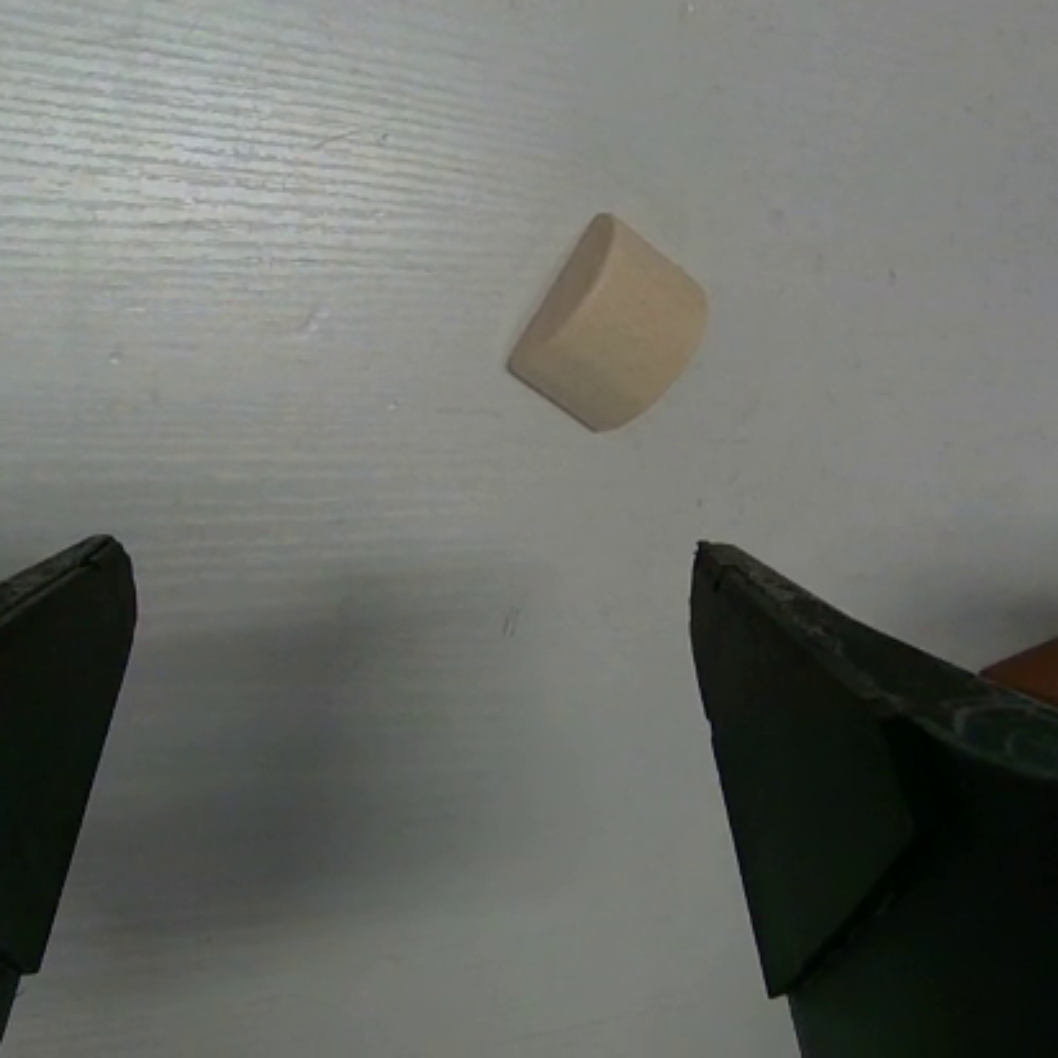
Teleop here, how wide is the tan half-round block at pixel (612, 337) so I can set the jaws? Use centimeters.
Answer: 3.5
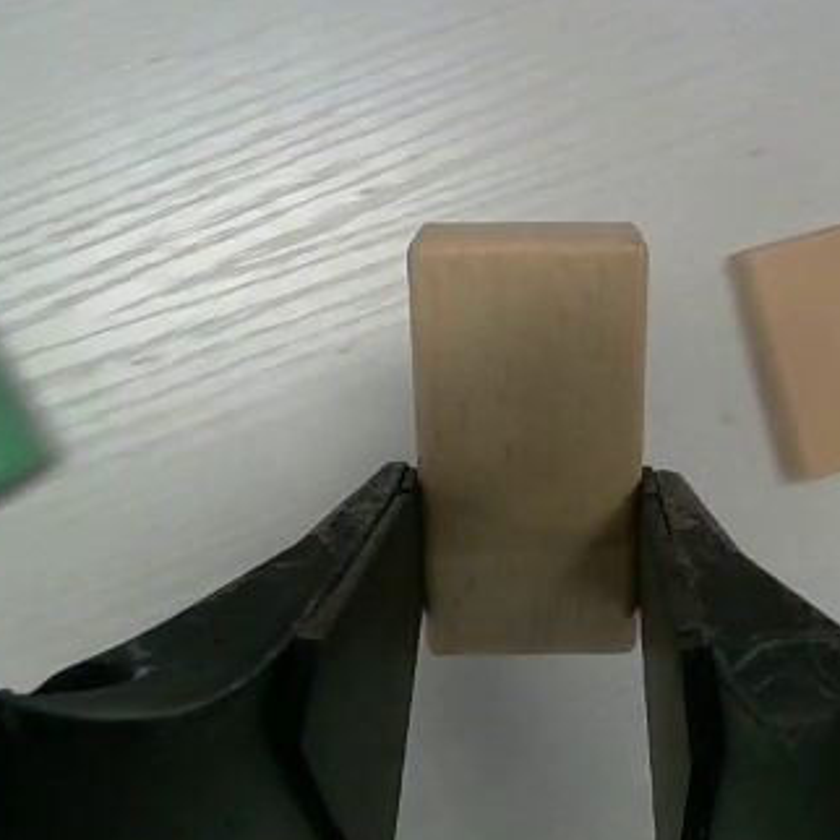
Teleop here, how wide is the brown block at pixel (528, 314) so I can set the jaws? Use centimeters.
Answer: 2.9
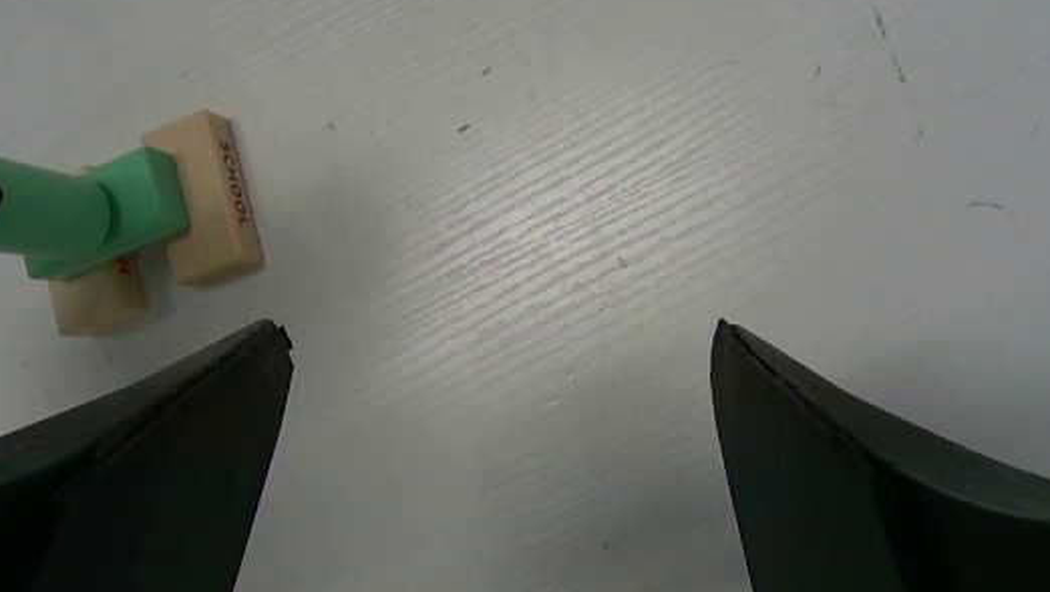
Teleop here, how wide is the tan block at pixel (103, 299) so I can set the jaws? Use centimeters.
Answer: 2.3
